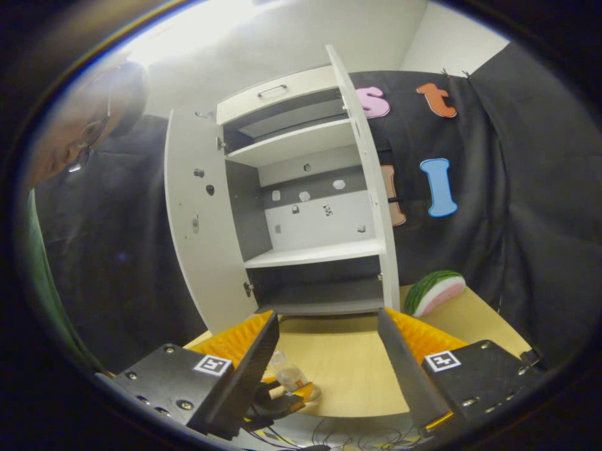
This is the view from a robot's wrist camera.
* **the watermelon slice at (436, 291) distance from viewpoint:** 60 cm
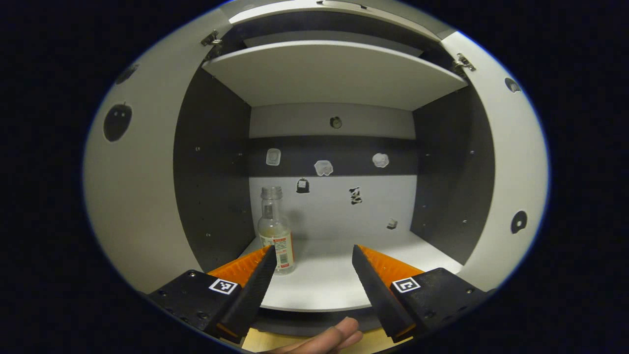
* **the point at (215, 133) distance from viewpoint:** 24 cm
